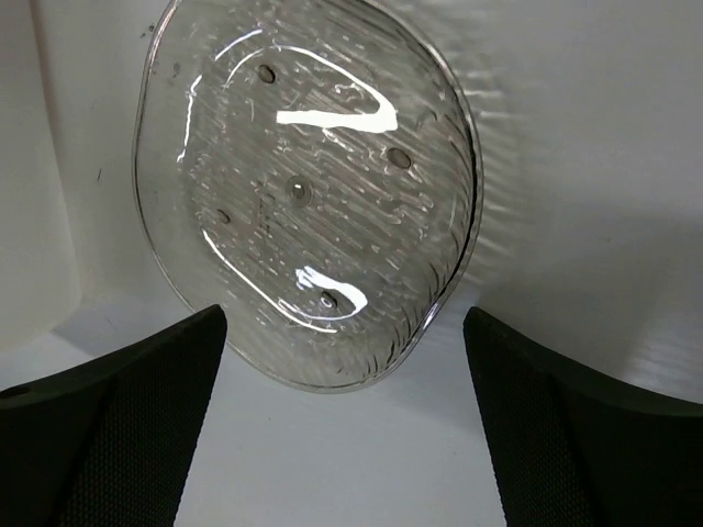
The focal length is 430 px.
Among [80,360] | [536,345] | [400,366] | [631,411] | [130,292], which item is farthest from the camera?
[80,360]

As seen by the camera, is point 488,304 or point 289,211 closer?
point 488,304

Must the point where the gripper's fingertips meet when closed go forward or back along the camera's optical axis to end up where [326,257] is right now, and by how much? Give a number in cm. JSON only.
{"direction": "forward", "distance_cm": 2.6}

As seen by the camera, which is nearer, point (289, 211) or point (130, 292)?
point (289, 211)

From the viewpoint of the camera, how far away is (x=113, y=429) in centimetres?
8.3

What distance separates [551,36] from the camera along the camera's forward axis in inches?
4.54

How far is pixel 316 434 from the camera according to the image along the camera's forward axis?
209 millimetres

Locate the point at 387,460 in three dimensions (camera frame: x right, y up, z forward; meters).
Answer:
(0.012, -0.089, 0.191)

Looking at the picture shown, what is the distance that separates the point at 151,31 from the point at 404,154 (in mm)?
132

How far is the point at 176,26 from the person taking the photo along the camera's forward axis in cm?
17.9

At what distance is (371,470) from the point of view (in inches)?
7.76

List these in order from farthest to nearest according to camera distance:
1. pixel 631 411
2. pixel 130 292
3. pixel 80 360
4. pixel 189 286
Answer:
pixel 80 360 > pixel 130 292 > pixel 189 286 > pixel 631 411

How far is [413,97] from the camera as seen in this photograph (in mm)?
139

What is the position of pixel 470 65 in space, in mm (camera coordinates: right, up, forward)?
(33, 58, 127)

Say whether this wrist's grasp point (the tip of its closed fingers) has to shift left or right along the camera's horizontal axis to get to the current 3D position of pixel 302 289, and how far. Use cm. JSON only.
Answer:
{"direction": "left", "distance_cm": 1.9}

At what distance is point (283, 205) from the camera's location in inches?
7.01

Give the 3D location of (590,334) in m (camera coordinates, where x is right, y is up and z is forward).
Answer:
(0.071, -0.023, 0.132)

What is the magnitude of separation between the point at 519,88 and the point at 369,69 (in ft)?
0.161

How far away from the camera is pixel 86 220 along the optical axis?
0.256 metres

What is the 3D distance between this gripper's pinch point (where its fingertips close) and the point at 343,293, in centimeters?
2.7

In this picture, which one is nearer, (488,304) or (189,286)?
(488,304)

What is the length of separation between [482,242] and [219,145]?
0.391 feet

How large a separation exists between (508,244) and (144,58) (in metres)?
0.178

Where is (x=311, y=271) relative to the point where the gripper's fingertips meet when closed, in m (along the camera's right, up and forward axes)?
(-0.015, 0.014, 0.032)

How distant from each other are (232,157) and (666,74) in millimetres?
153

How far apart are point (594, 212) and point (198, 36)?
0.163 m

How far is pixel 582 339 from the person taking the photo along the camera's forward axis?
13.4 centimetres
